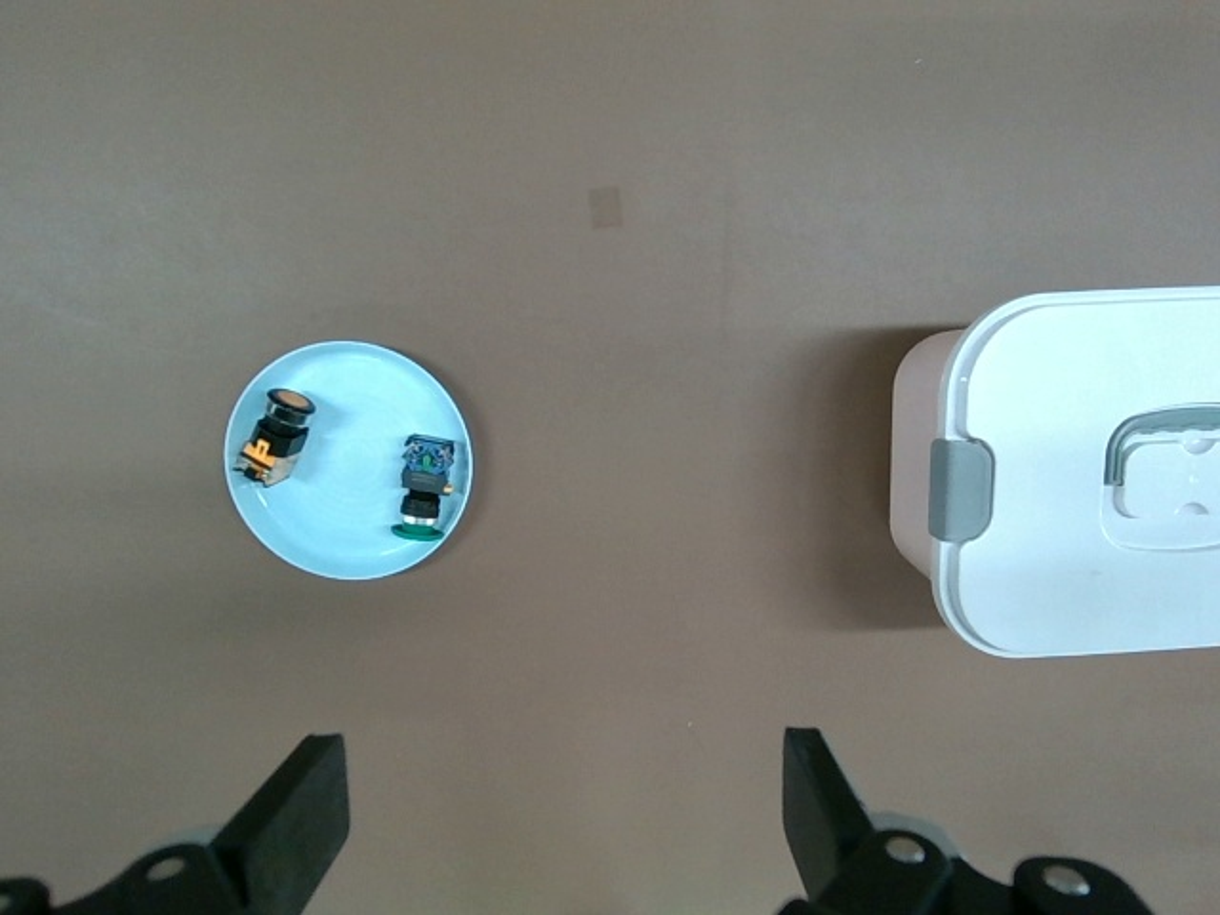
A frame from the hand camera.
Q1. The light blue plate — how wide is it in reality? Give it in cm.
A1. 18.5 centimeters or so.

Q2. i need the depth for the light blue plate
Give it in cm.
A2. Looks like 58.4 centimeters.

